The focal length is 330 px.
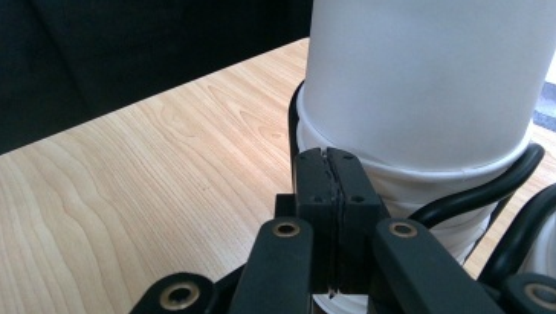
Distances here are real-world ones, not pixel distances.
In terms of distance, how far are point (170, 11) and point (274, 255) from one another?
116.5 centimetres

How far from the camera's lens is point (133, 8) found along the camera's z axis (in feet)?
3.281

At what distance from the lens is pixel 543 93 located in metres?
1.429

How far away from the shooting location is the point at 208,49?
1210 mm

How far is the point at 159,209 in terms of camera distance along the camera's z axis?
273 mm

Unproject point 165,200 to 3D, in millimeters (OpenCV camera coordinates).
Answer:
(-93, 36, 280)

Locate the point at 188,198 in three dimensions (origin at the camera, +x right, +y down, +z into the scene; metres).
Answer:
(-0.074, 0.035, 0.279)

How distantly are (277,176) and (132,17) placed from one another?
946 mm

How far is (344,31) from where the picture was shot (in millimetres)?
93

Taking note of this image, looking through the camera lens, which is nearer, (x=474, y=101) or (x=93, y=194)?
(x=474, y=101)

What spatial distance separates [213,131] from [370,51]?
10.77 inches

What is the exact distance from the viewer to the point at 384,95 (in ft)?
0.303

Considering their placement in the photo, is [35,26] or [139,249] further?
[35,26]

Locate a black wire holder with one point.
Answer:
(498, 182)

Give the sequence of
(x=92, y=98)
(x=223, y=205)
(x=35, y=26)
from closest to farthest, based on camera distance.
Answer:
(x=223, y=205)
(x=35, y=26)
(x=92, y=98)

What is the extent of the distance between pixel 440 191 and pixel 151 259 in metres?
0.207

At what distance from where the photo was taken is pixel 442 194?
98mm

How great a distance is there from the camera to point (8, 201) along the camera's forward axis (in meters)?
0.293
